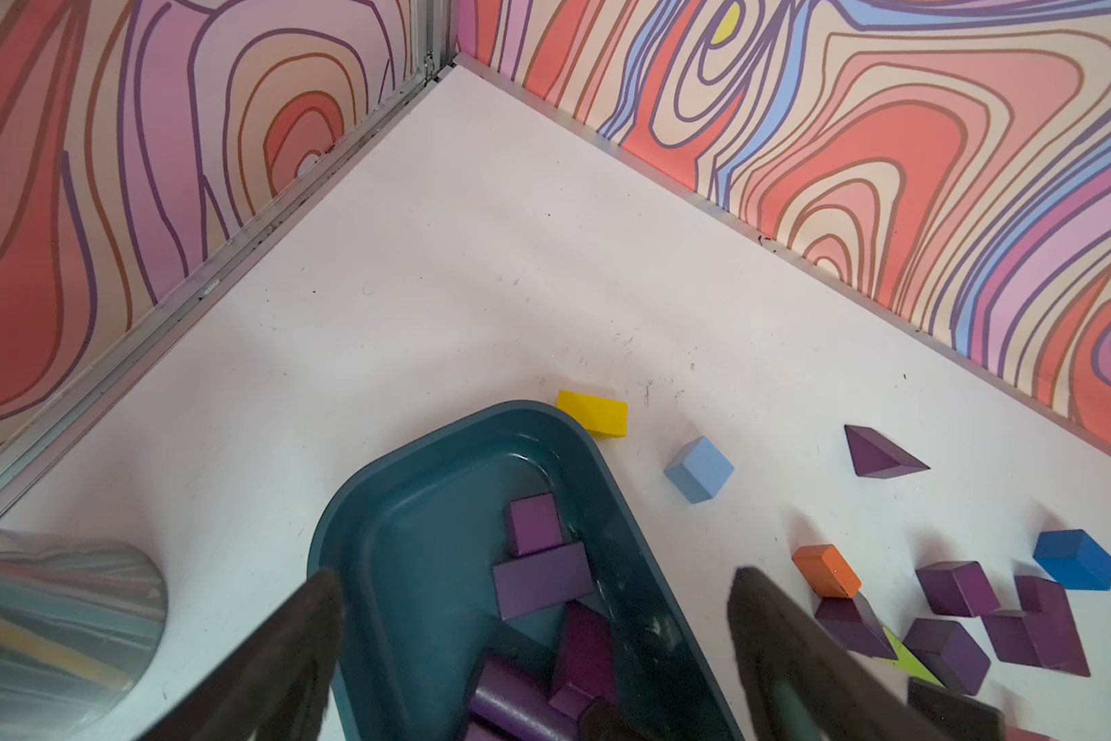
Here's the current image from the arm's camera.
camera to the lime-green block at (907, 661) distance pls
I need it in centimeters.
roughly 31.1 centimeters
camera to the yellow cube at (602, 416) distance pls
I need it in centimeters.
roughly 33.8 centimeters
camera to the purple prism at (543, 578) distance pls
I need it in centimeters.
roughly 28.6 centimeters
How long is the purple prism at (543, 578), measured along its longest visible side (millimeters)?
roughly 61 millimeters
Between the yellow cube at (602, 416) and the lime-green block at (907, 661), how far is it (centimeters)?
roughly 25.5 centimeters
